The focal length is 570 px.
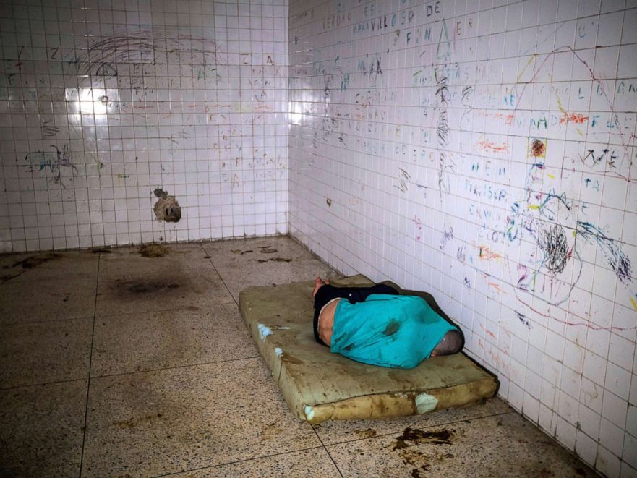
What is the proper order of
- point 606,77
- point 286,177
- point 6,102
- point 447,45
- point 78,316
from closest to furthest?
point 606,77, point 447,45, point 78,316, point 6,102, point 286,177

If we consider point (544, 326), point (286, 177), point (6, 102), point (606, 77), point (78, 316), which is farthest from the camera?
point (286, 177)

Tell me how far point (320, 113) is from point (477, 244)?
2.66 metres

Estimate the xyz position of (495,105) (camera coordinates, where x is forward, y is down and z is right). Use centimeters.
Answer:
(296, -69, 92)

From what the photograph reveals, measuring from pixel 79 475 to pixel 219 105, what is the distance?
4.40 metres

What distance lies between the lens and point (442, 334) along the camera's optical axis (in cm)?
317

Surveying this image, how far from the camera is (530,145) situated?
2746 mm

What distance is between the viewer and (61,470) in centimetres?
254

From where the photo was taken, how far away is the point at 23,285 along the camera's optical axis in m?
4.95

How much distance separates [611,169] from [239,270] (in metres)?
3.70

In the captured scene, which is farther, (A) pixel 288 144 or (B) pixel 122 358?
(A) pixel 288 144

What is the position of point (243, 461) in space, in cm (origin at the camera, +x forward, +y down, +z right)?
(260, 101, -34)

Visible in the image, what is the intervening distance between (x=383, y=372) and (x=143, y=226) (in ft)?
13.1

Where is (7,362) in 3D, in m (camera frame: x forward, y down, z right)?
(3.54, 0.76, -1.92)

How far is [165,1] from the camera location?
5789 millimetres

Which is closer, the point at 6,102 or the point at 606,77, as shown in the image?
the point at 606,77

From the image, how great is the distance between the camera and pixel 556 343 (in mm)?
2681

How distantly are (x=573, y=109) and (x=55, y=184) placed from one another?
16.6 feet

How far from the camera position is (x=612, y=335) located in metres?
2.38

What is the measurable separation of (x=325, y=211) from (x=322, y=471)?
322 centimetres

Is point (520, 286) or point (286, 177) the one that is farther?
point (286, 177)

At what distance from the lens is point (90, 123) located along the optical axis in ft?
19.0

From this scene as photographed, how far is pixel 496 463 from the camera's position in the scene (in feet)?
8.42
